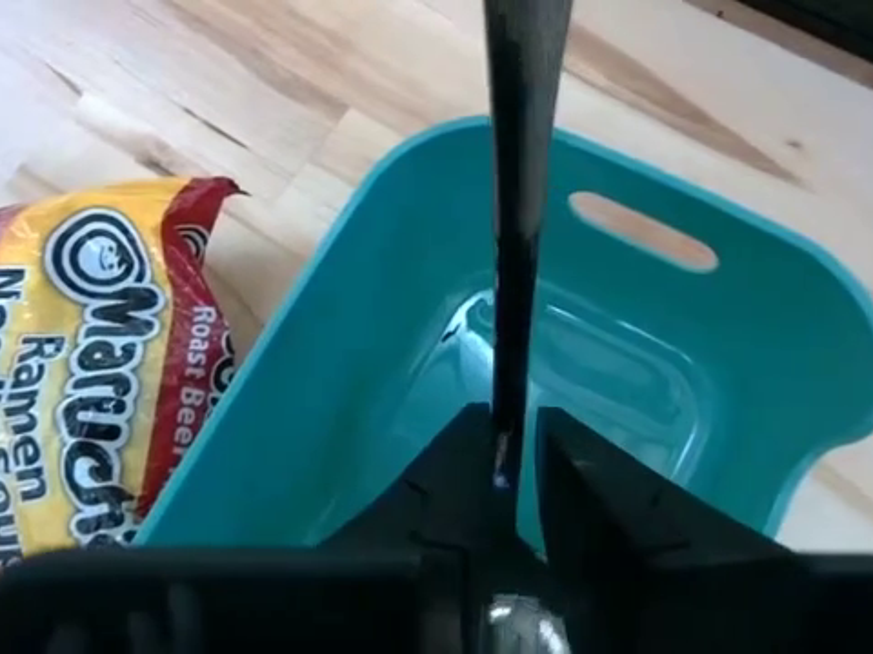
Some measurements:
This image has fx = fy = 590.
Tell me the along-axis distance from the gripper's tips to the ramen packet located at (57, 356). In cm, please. 2.0 cm.
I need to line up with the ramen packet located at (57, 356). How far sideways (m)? Left by 0.097 m.
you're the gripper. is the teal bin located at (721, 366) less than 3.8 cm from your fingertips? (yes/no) No.
